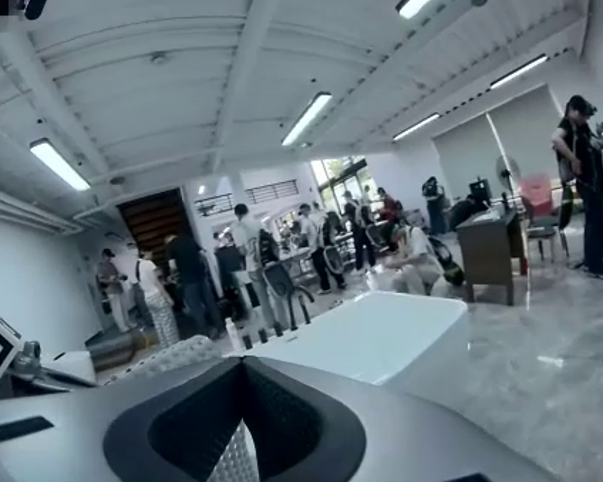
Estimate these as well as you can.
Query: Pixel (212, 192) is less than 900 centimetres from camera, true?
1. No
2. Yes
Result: 2
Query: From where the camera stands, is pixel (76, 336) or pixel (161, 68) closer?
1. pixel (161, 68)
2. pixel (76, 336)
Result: 1
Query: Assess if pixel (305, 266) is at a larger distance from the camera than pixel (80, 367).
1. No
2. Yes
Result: 2
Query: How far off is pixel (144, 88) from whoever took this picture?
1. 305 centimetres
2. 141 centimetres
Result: 2
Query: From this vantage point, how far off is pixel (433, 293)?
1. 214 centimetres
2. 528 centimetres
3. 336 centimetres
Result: 1
